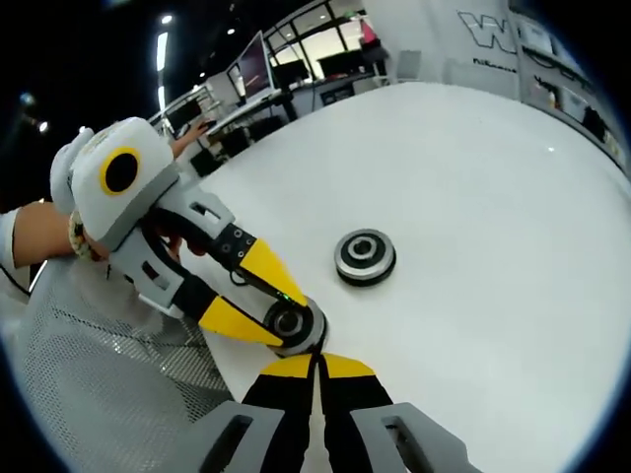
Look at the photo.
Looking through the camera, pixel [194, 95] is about 2.588 m away.
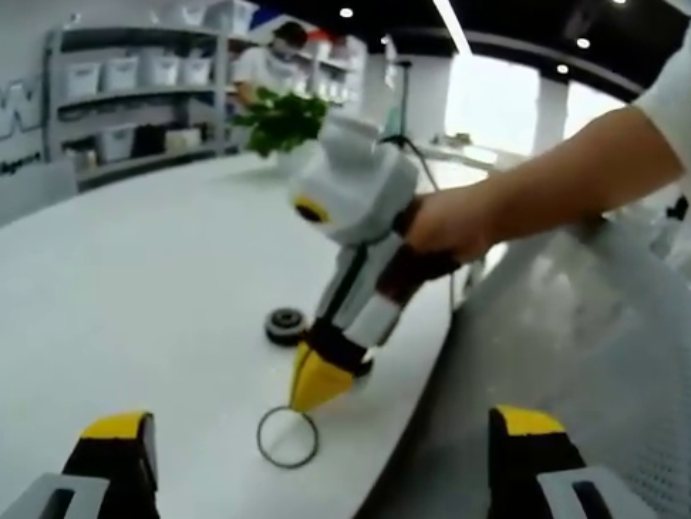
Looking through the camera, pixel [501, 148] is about 4.417 m away.
